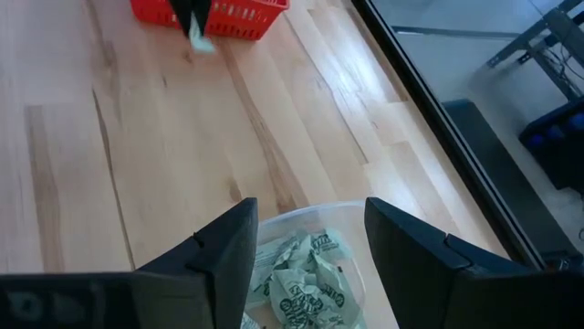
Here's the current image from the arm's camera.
> After going 40 cm forward, am I still short of the basket near x=242, y=18? Return JSON.
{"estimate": false}
> From the wrist cam's point of view, where is the basket near x=242, y=18 relative to the gripper's aim, horizontally and vertically (cm)? Return JSON. Positive means right and up.
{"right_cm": -5.8, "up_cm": 8.6}
